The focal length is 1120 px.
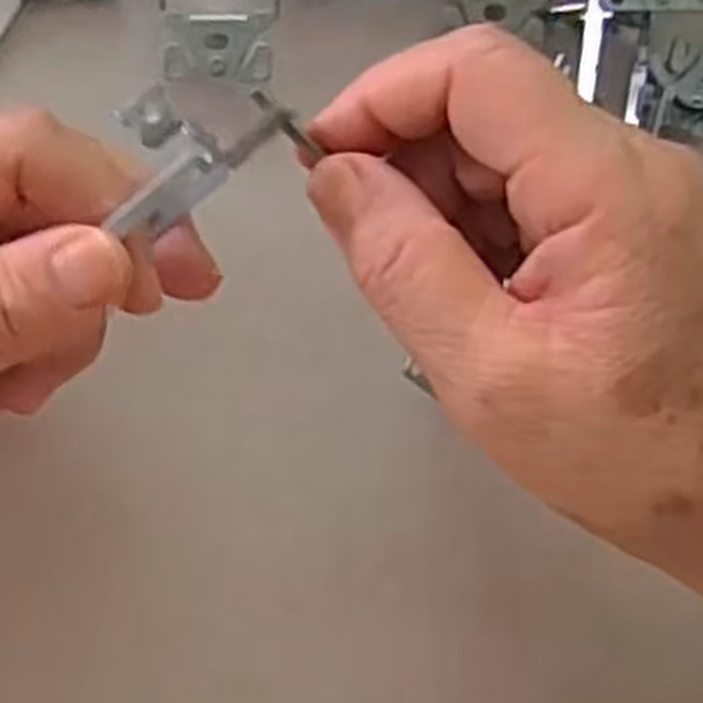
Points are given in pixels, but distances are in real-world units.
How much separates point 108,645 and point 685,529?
173 millimetres

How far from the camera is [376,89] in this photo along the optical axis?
0.253 meters

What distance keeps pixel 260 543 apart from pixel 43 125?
154mm

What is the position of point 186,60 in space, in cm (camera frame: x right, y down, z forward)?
(-5.0, -8.8, 33.1)

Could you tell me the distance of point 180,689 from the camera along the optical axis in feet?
1.097

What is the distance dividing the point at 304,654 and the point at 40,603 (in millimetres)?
81

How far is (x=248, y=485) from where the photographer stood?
34.1 cm

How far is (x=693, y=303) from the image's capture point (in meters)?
0.234

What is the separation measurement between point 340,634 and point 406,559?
3.0 cm

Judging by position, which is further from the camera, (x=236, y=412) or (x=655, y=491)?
(x=236, y=412)

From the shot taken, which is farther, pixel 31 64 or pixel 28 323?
pixel 31 64

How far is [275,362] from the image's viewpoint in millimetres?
340

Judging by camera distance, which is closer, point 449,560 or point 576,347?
point 576,347

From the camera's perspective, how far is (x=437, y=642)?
0.351 m

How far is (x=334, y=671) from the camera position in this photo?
1.127 feet

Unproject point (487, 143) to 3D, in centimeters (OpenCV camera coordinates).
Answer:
(2.8, -4.5, 24.3)

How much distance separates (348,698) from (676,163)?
19.0cm

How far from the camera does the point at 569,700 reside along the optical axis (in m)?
0.357

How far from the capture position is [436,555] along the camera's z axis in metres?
0.351

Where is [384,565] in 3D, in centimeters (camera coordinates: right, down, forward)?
(0.9, 6.5, 34.9)
